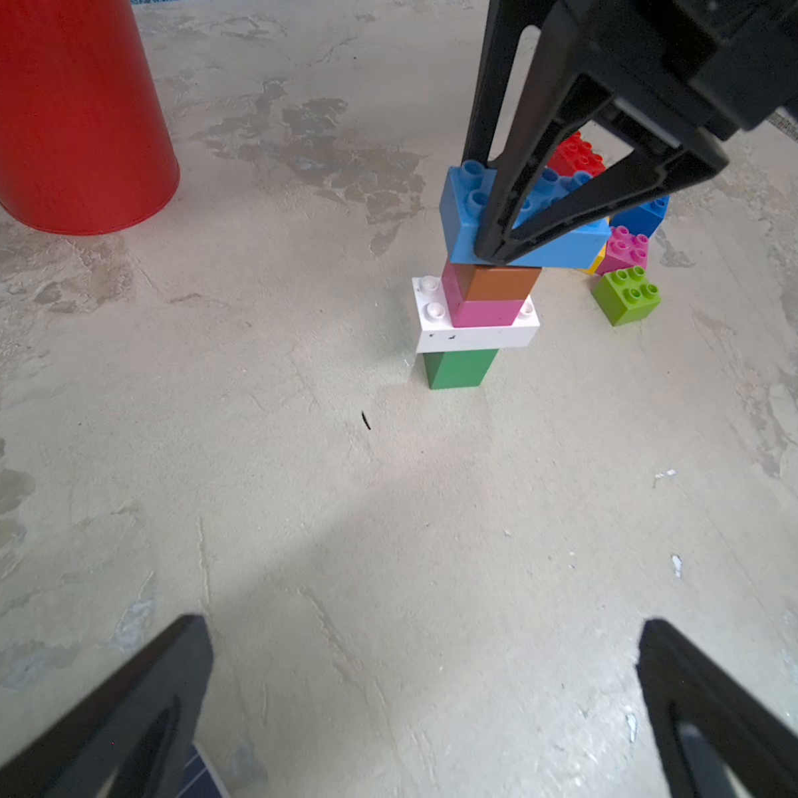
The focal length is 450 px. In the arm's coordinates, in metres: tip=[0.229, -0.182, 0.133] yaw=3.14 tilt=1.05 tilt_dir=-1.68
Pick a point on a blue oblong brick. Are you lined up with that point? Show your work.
Blue oblong brick: pixel (522, 222)
Spot straight below the gripper: (385, 668)
Offset right in the image ≈ 0.034 m
Offset up in the image ≈ 0.131 m
Image right, in the arm's axes = (cos(yaw), sin(yaw)) = (cos(3.14), sin(3.14)) = (-1.000, 0.002)
Image up, in the arm's axes = (-sin(yaw), cos(yaw)) = (-0.002, -1.000)
Move = offset right × image right + offset up × image up = 0.034 × (-1.000, 0.002) + 0.131 × (-0.002, -1.000) = (-0.034, -0.131) m
New position = tip + move = (0.229, -0.182) + (-0.034, -0.131) = (0.195, -0.313) m
Distance to move = √((-0.034)² + (-0.131)²) = 0.135 m
Lined up (within 0.02 m)? 0.135 ≥ 0.02, so no
